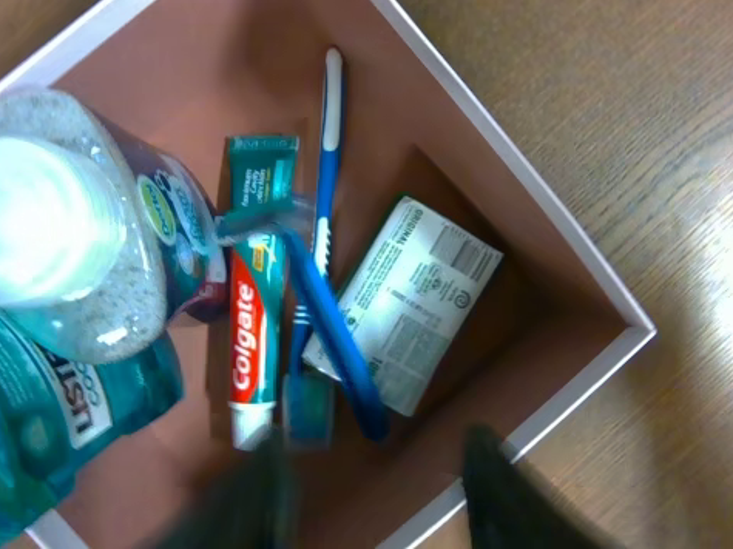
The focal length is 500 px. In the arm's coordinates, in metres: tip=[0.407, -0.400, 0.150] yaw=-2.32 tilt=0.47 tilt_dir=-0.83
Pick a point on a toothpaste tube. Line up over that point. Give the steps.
Toothpaste tube: at (260, 154)
Going straight down, the gripper lands at: (363, 351)
Gap right in the image ~ -0.050 m
Gap up in the image ~ 0.090 m
Image right, in the arm's axes = (cos(yaw), sin(yaw)) = (cos(-2.32), sin(-2.32)) = (-0.681, -0.732)
Image up, in the arm's axes = (-sin(yaw), cos(yaw)) = (0.732, -0.681)
Move = gap right * image right + gap up * image up = -0.050 * (-0.681, -0.732) + 0.090 * (0.732, -0.681) = (0.100, -0.025) m
Target = tip + move = (0.407, -0.400) + (0.100, -0.025) = (0.507, -0.425) m
Distance to move = sqrt(0.100**2 + (-0.025)**2) = 0.103 m
Lined up before the move (within 0.02 m)? 0.103 >= 0.02, so no
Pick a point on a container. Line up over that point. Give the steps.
Container: at (226, 50)
Going straight down, the gripper lands at: (363, 351)
Gap right in the image ~ -0.062 m
Gap up in the image ~ 0.132 m
Image right, in the arm's axes = (cos(yaw), sin(yaw)) = (cos(-2.32), sin(-2.32)) = (-0.681, -0.732)
Image up, in the arm's axes = (-sin(yaw), cos(yaw)) = (0.732, -0.681)
Move = gap right * image right + gap up * image up = -0.062 * (-0.681, -0.732) + 0.132 * (0.732, -0.681) = (0.139, -0.045) m
Target = tip + move = (0.407, -0.400) + (0.139, -0.045) = (0.546, -0.445) m
Distance to move = sqrt(0.139**2 + (-0.045)**2) = 0.146 m
Lined up before the move (within 0.02 m)? 0.146 >= 0.02, so no
